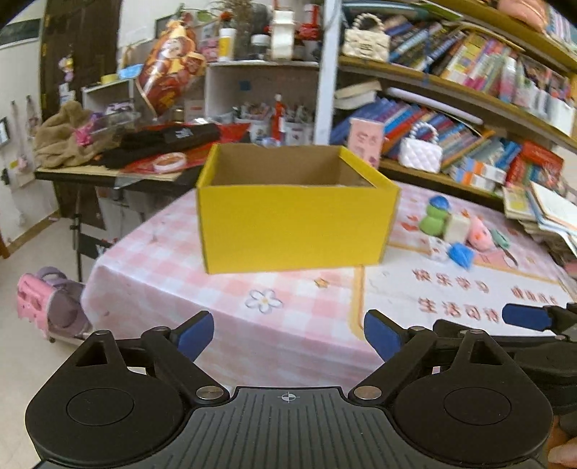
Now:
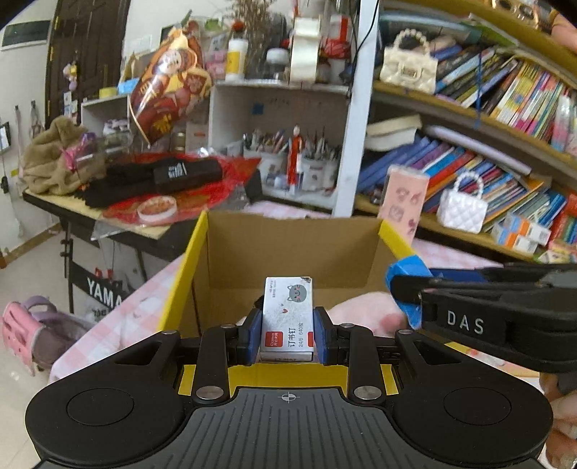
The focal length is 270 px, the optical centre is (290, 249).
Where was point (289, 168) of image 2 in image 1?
[274, 128]
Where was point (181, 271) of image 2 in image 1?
[209, 162]
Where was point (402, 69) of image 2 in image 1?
[360, 44]
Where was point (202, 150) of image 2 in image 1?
[200, 119]
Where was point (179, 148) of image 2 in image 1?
[177, 122]
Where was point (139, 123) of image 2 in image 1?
[147, 99]
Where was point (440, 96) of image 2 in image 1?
[394, 64]
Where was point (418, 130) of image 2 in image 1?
[378, 92]
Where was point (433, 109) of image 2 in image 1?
[390, 74]
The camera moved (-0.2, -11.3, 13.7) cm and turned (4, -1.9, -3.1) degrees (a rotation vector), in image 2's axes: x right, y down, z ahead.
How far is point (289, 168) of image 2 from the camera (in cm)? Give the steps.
Match in image 1: (274, 128)
Lens distortion: too large to triangulate
Estimated depth ≈ 61.3 cm
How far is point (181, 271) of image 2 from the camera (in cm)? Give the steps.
Match in image 1: (209, 162)
Lens distortion: too large to triangulate
Estimated depth ≈ 20.5 cm
